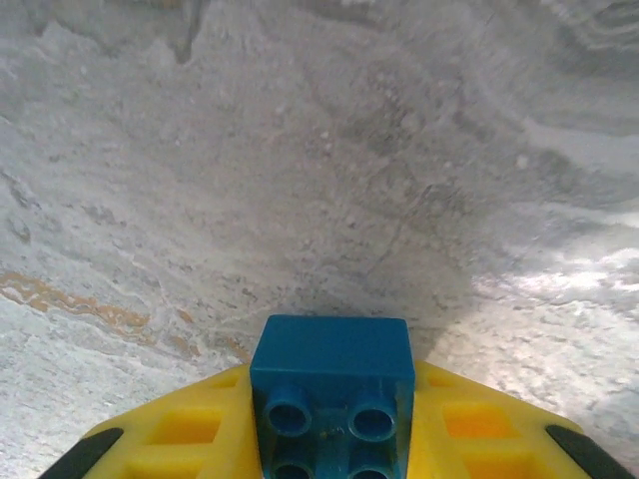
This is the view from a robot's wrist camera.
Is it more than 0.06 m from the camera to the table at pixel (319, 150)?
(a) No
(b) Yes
(b)
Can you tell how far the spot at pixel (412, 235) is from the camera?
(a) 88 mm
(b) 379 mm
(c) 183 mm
(a)
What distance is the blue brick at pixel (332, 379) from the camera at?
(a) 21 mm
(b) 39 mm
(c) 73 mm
(c)
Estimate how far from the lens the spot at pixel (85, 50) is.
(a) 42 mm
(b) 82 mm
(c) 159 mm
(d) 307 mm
(b)
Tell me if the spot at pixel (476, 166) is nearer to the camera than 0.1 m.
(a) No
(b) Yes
(b)
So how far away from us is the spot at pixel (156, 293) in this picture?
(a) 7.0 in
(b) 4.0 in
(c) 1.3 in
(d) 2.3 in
(b)
